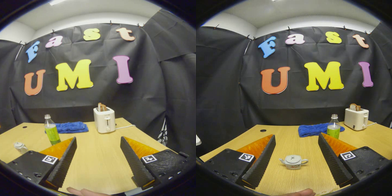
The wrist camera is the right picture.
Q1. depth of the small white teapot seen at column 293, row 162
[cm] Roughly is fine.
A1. 21 centimeters.

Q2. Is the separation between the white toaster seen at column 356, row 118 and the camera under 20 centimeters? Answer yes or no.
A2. No.

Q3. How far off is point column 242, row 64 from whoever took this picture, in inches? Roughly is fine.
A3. I'd estimate 34 inches.

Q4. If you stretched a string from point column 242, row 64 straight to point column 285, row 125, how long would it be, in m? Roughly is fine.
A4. roughly 0.95 meters

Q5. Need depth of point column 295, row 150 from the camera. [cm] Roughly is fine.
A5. About 36 centimeters.

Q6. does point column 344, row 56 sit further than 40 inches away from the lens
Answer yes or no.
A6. No.

